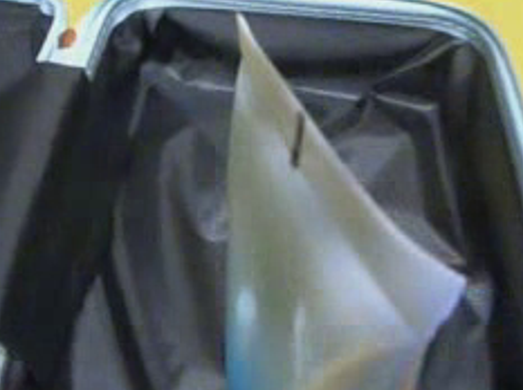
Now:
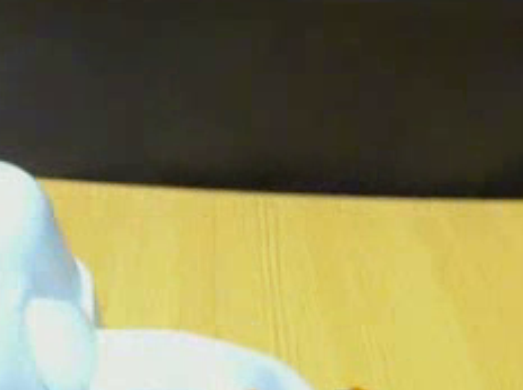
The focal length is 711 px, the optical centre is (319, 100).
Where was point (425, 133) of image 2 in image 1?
out of view
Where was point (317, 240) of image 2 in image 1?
out of view
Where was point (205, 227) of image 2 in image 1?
out of view
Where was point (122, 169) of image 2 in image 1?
out of view
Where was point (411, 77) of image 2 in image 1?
out of view
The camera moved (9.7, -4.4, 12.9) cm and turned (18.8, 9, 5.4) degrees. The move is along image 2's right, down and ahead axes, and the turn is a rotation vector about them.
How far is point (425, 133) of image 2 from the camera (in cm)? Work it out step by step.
In image 1: out of view, so can't triangulate
Depth: about 50.7 cm
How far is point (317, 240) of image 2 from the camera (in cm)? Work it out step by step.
In image 1: out of view, so can't triangulate
Depth: about 46.0 cm
